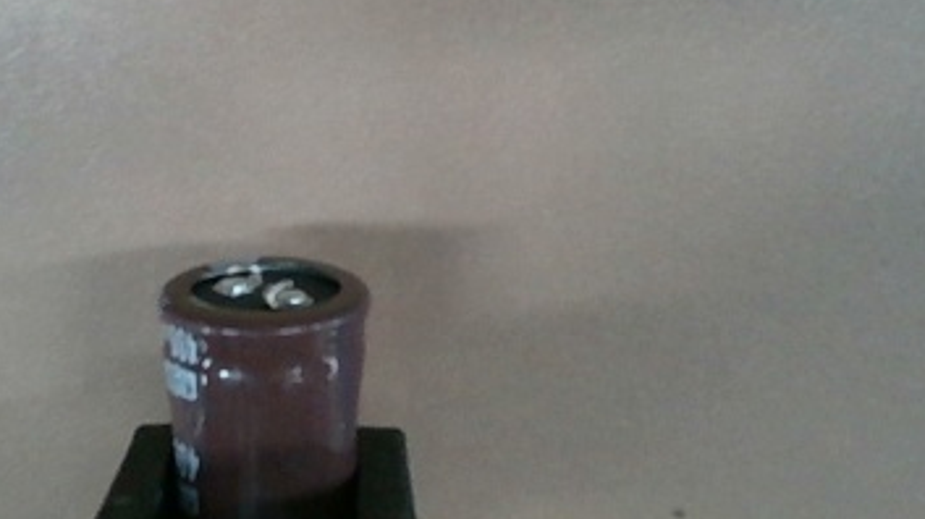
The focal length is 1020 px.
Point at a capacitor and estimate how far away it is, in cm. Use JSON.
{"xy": [263, 488], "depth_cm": 13.3}
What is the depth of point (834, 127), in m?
0.171
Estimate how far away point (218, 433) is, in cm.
13.2
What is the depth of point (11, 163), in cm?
17.7
